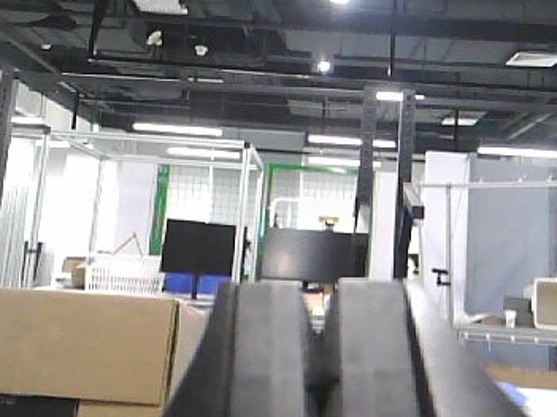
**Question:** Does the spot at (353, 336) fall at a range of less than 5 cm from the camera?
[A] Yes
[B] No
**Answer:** B

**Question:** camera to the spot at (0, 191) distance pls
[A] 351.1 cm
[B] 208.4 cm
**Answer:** B

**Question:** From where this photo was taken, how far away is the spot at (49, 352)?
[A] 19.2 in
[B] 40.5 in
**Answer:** B

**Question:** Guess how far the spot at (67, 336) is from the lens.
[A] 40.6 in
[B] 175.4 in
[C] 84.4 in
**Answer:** A

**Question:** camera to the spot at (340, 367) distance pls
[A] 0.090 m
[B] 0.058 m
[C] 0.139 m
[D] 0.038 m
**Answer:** A

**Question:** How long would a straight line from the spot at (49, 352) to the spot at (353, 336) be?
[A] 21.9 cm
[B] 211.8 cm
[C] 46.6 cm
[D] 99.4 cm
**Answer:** D

